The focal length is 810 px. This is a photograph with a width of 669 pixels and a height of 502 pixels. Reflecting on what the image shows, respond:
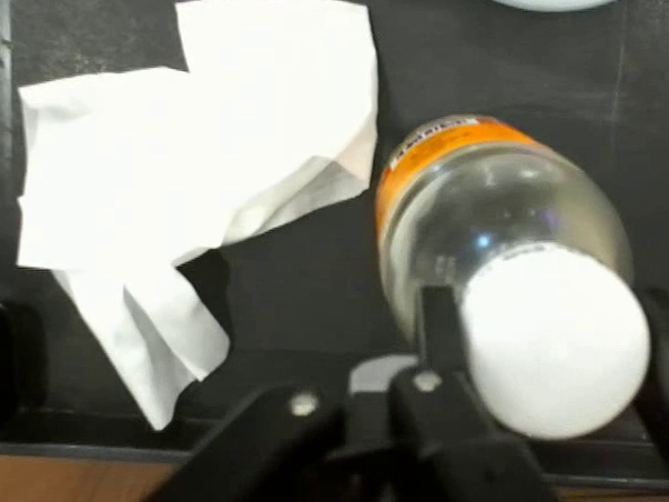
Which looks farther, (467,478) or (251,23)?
(251,23)

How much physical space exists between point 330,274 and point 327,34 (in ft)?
0.28

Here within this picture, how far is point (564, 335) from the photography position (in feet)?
0.47

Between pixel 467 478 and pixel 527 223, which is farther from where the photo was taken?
pixel 527 223

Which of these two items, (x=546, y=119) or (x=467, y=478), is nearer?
(x=467, y=478)

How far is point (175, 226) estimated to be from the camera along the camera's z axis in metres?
0.28

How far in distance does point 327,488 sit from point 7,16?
22.6cm

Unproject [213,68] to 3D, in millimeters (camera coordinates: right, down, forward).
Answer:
(-38, -58, 262)

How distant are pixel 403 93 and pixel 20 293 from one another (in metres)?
0.16

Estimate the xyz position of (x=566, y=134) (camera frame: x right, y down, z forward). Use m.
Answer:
(0.083, -0.041, 0.283)

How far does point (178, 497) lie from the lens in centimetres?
9.9

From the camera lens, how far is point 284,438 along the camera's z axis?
11.0cm

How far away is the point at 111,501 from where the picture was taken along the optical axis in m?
0.38

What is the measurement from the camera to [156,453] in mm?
299

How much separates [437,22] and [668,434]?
0.17 meters

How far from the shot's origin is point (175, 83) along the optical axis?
27.6cm

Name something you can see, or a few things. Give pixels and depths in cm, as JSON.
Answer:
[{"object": "white napkin", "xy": [199, 142], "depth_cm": 27.2}]

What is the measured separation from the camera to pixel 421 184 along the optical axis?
0.21 metres
